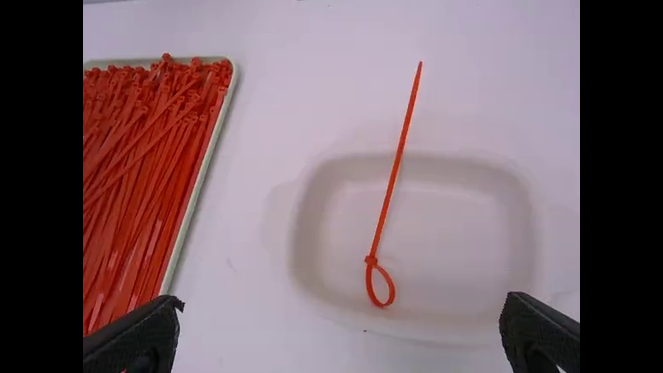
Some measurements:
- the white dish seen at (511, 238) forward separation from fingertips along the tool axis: 6.1 inches
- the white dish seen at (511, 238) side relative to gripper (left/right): Right
